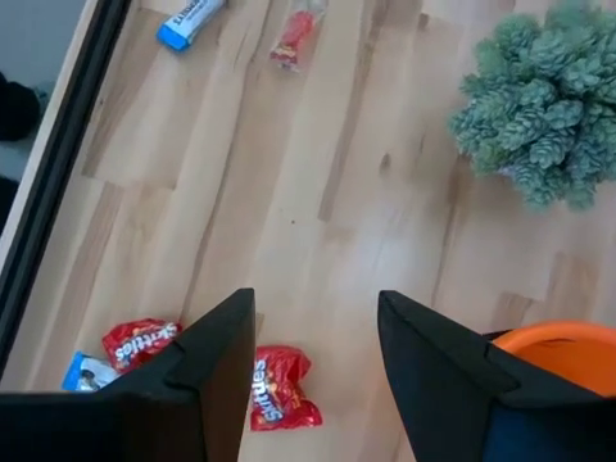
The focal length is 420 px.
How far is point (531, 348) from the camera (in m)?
0.317
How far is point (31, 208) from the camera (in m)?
0.360
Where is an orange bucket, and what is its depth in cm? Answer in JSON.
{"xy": [587, 352], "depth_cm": 27.1}
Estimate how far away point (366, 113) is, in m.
0.388
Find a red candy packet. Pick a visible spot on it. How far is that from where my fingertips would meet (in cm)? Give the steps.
Where the fingertips would meet: at (319, 307), depth ≈ 11.0 cm
Red candy packet: at (284, 411), depth ≈ 33.9 cm
Ahead = object depth - fingertip depth = 33.9 - 11.0 = 22.9 cm
Right of the fingertips ≈ -0.7 cm
Down from the fingertips ≈ 12.5 cm
Distance = sqrt(ahead^2 + right^2 + down^2) = sqrt(22.9^2 + (-0.7)^2 + 12.5^2) = 26.1 cm
